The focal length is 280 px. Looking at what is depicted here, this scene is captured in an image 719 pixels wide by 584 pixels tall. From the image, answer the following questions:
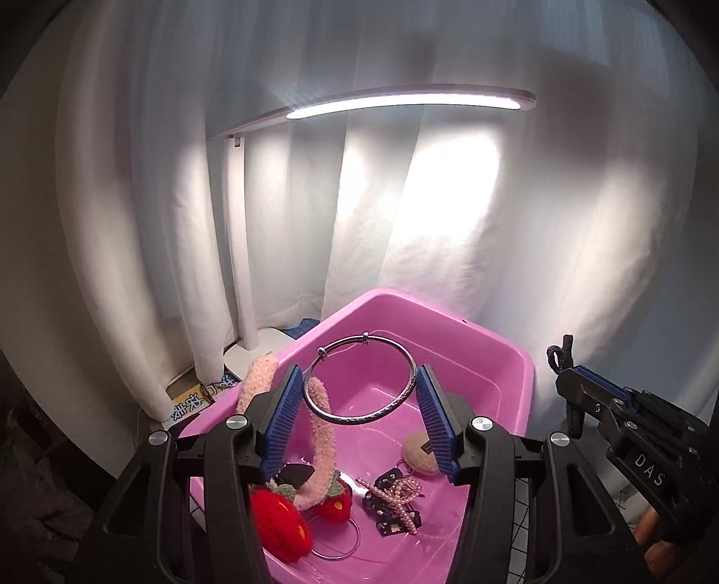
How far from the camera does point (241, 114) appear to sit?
0.294 m

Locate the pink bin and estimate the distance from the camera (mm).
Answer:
[494, 346], 387 mm

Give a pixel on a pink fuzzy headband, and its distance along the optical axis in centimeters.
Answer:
(321, 431), 30.3 centimeters

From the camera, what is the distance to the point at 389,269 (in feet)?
1.551

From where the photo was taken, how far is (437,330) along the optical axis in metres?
0.445

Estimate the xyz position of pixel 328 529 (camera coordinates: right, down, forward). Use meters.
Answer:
(-0.041, 0.295, 0.266)

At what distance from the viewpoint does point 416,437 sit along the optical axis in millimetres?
378

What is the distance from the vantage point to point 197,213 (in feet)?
1.108

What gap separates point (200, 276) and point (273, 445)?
1.279ft

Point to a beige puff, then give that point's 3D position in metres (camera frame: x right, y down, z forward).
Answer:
(420,452), at (0.087, 0.217, 0.349)

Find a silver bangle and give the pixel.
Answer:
(360, 421)

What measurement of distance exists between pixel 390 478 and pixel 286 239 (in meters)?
0.430

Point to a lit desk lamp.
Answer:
(405, 101)

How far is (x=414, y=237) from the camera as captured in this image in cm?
41.7

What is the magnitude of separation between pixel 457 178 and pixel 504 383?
286 mm

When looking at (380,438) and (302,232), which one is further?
(302,232)

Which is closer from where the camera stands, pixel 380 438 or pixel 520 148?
pixel 520 148

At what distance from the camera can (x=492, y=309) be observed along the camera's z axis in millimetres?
442

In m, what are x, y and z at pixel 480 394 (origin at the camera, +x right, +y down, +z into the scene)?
(0.190, 0.147, 0.392)

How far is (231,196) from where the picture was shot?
339 millimetres

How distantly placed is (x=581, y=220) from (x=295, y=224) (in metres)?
0.455

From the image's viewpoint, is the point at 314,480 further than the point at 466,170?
No
